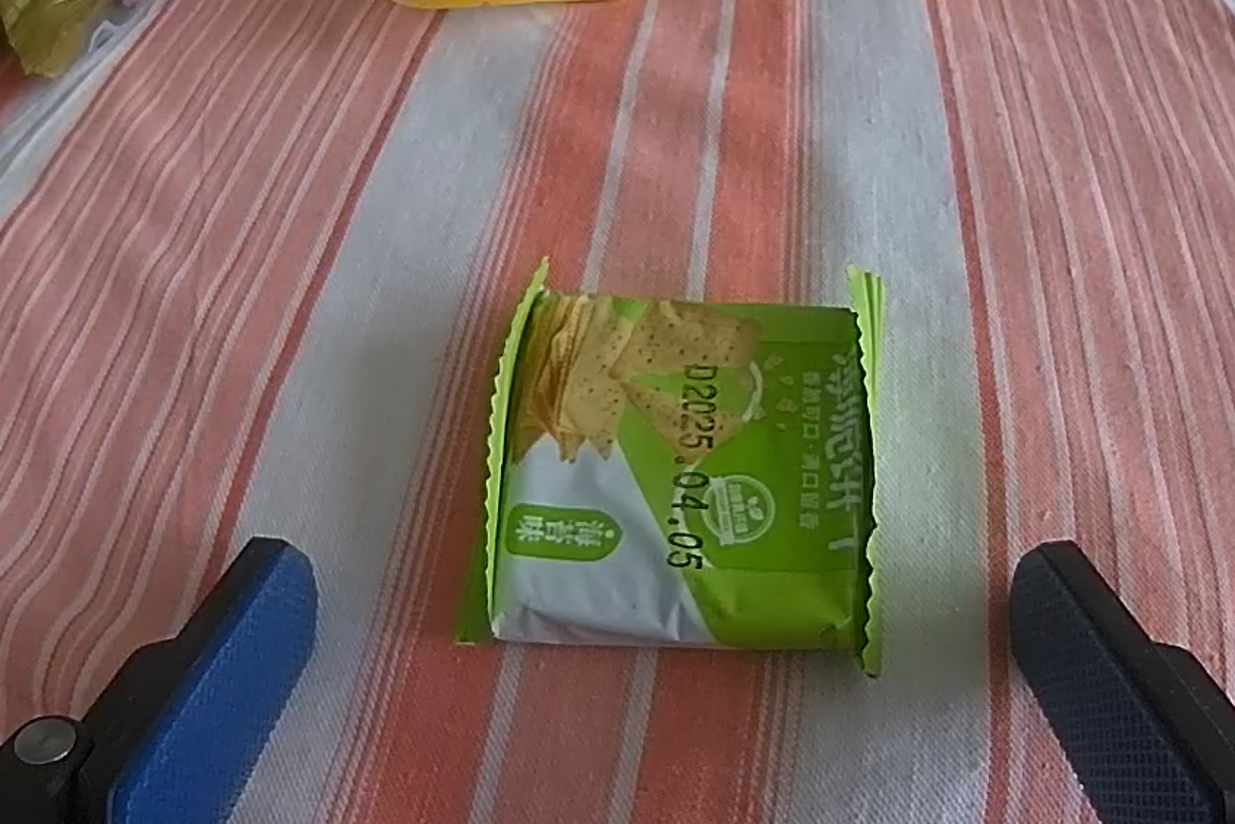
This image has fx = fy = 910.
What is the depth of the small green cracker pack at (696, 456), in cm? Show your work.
Physical span ~ 5.1 cm
Edges: (485, 438), (873, 472)
Span in pixels = sqrt((873 - 485)**2 + (472 - 438)**2) = 389 px
Distance from the camera = focal length * physical span / span in pixels = 910 * 5.1 / 389 = 11.9 cm
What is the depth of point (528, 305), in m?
0.131
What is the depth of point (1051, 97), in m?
0.181
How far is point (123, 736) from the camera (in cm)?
6.7
